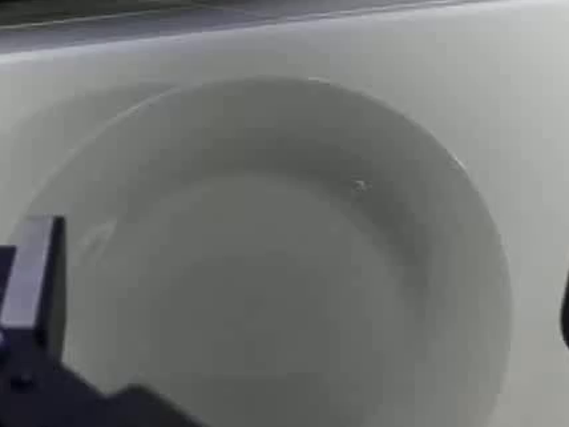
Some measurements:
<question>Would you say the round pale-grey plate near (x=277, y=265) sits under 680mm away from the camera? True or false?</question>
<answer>true</answer>
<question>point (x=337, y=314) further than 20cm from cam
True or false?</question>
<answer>true</answer>
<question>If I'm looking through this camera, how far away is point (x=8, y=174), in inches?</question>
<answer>about 14.8in</answer>
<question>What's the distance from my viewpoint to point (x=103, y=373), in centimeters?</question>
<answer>about 40.0cm</answer>
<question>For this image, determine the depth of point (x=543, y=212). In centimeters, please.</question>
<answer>about 45.7cm</answer>
